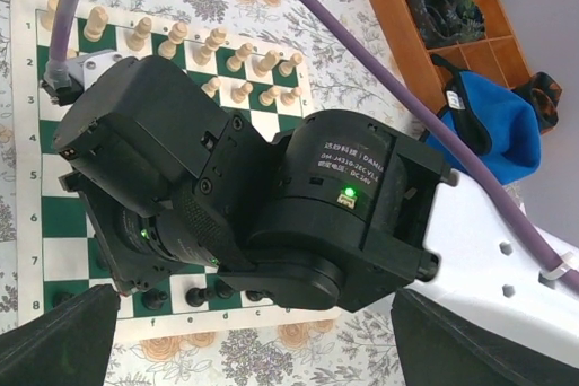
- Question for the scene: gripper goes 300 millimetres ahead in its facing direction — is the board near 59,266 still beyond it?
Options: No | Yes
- No
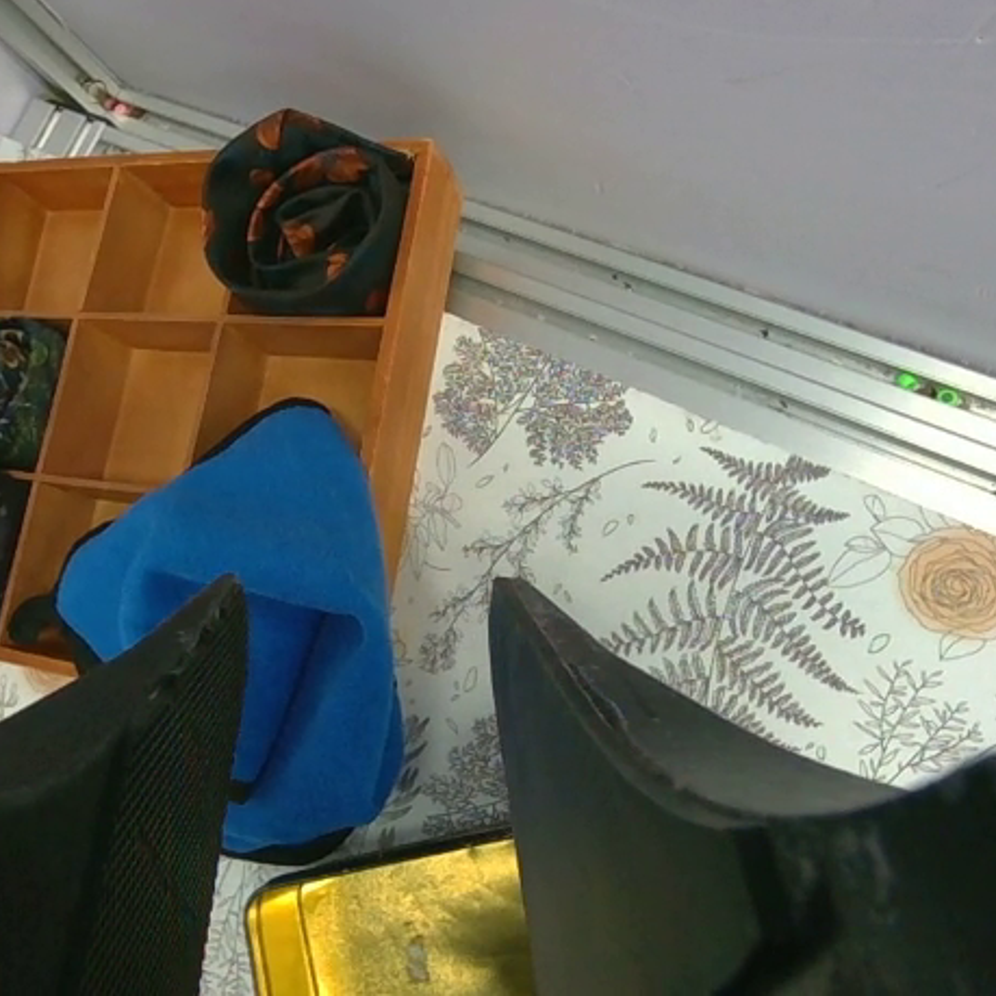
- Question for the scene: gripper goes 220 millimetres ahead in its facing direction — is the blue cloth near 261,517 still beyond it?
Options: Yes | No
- No
